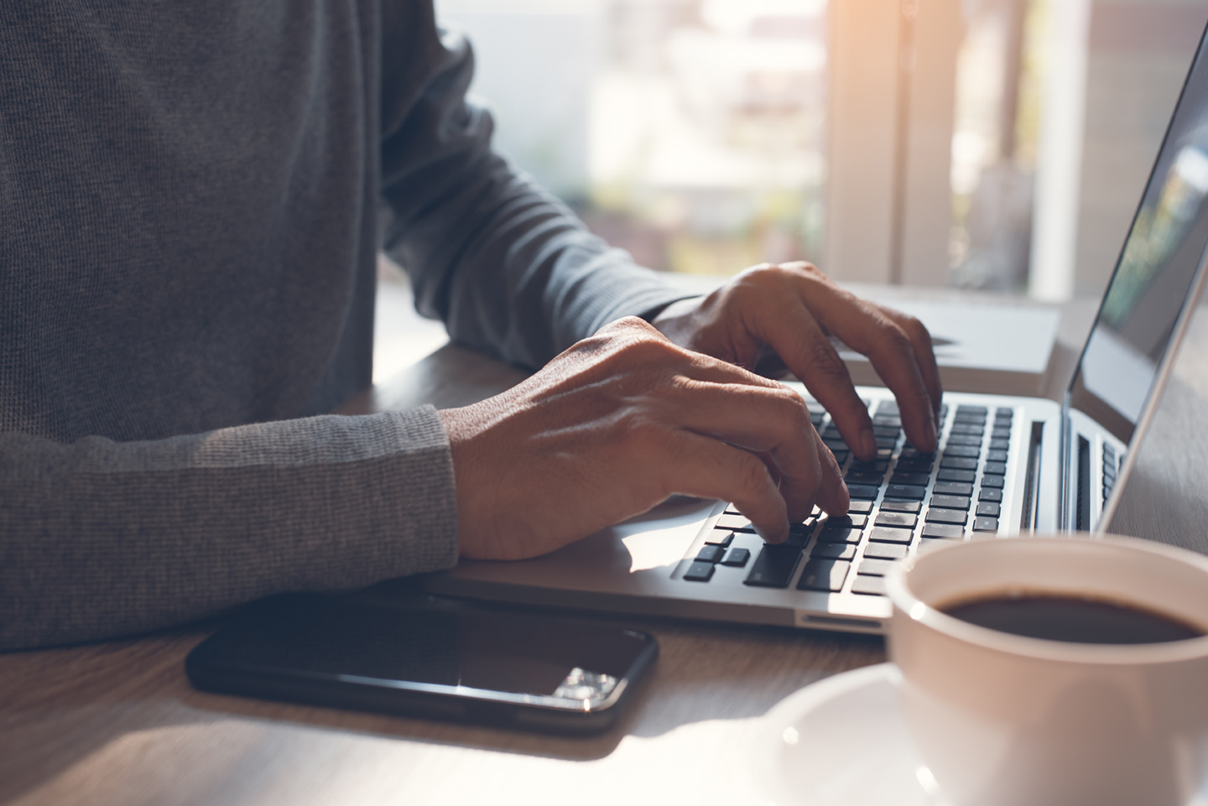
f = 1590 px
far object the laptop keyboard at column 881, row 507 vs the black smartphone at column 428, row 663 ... the laptop keyboard
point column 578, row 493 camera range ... 23.3 in
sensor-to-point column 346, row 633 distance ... 21.5 in
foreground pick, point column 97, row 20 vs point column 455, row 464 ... point column 455, row 464
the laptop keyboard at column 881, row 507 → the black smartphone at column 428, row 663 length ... 7.9 in
